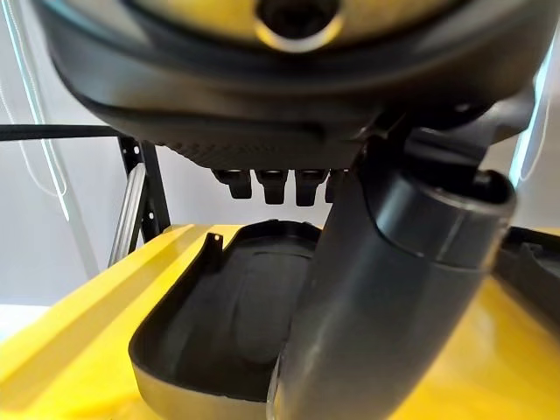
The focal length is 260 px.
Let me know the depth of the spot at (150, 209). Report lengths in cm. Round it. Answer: 58cm
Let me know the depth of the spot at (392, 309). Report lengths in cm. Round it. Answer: 6cm
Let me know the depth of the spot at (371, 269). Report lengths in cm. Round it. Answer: 6cm
